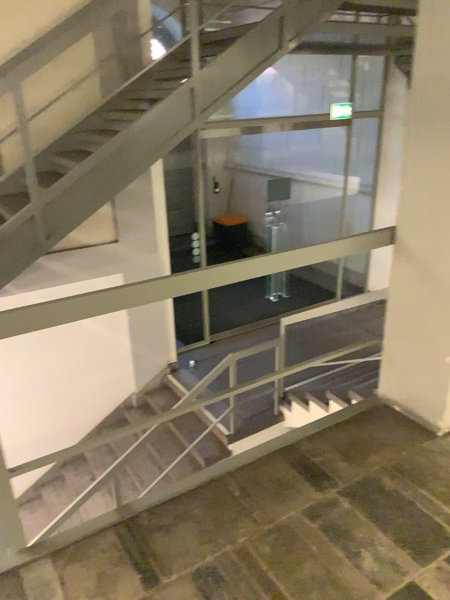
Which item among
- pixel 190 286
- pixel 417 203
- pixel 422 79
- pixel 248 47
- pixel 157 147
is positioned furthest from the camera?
pixel 248 47

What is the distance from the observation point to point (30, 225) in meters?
3.49

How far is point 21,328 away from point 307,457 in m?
1.32

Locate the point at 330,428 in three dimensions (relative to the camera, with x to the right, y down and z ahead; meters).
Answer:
(0.50, 0.63, 2.33)

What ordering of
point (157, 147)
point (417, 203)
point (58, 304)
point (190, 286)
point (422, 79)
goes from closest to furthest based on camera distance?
point (58, 304) < point (190, 286) < point (422, 79) < point (417, 203) < point (157, 147)

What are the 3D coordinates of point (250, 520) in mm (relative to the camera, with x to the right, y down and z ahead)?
(100, 845, 1856)

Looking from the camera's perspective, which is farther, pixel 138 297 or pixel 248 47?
pixel 248 47

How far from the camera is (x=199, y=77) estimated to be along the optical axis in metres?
3.84

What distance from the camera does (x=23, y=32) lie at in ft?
14.6

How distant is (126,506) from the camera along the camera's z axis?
75.2 inches

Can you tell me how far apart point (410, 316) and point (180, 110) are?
2452mm

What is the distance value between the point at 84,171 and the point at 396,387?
2549 millimetres

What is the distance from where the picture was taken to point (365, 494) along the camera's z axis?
1956mm

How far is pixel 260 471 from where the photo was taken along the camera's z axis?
2105 millimetres

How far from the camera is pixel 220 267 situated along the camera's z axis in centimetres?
188

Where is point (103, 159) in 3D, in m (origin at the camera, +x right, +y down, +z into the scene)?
(-0.87, -0.97, 3.60)

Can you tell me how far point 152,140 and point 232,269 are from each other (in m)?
2.20

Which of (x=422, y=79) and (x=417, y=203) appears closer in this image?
(x=422, y=79)

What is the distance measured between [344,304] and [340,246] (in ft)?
6.98

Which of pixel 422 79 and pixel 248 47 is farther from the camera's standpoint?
pixel 248 47

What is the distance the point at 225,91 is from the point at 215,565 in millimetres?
3361

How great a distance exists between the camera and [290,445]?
2.22 m

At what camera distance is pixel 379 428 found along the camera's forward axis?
2.32 metres
